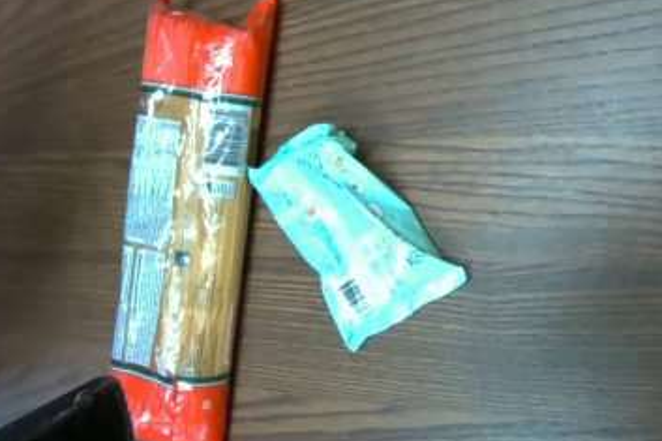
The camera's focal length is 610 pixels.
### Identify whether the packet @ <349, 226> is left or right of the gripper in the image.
left

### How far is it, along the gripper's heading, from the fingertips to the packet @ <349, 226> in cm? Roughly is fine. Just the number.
24

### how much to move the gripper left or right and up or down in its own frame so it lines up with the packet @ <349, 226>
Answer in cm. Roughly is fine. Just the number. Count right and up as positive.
[-4, -10]

